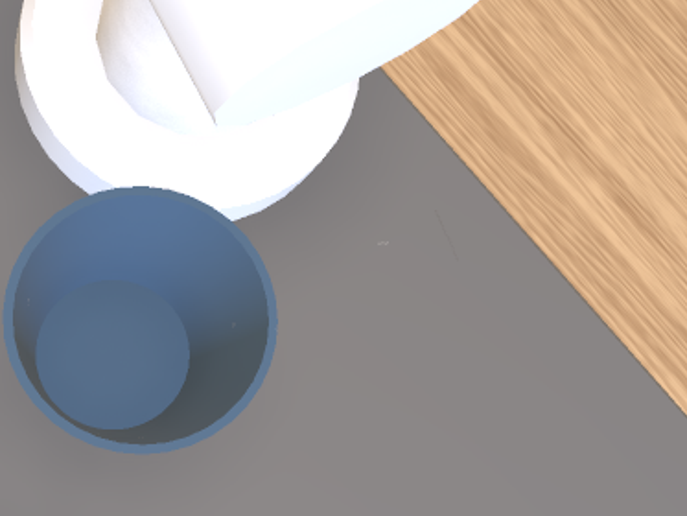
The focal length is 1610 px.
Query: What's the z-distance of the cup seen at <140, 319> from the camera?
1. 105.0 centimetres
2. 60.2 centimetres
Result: 2
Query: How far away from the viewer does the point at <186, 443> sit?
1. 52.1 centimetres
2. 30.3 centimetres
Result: 1
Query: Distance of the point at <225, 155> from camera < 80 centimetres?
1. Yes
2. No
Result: 1
